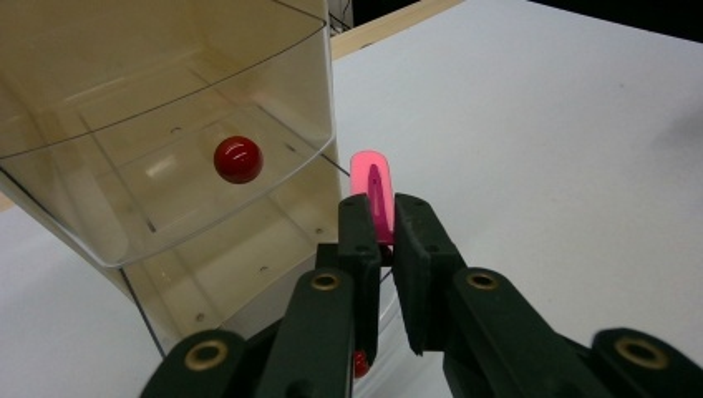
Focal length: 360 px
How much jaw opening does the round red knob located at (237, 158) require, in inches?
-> 0.7 in
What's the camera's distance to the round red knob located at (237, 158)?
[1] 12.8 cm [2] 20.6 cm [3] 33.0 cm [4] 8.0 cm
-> [1]
